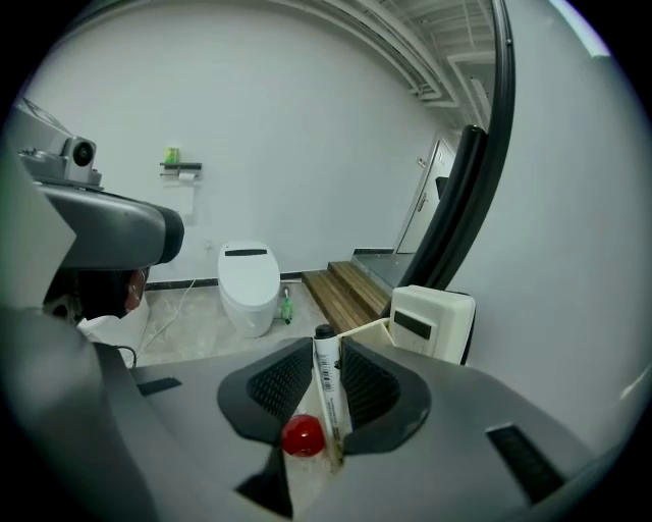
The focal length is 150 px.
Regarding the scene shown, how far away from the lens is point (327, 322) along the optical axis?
4.189ft

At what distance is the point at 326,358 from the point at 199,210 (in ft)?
4.288

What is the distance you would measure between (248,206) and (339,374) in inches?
49.75

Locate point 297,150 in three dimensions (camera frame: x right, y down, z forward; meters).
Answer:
(-0.220, -0.851, 1.027)

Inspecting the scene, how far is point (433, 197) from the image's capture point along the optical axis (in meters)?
2.131

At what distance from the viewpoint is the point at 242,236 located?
1.174 m

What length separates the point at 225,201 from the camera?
0.976 metres

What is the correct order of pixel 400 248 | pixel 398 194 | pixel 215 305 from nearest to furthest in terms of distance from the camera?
pixel 215 305 < pixel 398 194 < pixel 400 248

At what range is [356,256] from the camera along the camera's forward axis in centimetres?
192.9

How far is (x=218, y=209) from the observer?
3.209 ft

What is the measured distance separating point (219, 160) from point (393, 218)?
200.1cm

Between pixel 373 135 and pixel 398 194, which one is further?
pixel 398 194

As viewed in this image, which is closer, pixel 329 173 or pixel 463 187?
pixel 463 187

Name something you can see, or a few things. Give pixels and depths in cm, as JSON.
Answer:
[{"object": "white box", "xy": [432, 321], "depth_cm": 8.1}, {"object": "white marker", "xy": [329, 384], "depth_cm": 9.5}]

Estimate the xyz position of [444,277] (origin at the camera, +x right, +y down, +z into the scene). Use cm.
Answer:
(10.8, 1.6, 12.1)

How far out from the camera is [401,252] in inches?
96.72

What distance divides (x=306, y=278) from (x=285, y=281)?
22.3 centimetres

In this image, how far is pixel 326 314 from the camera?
1.307 m
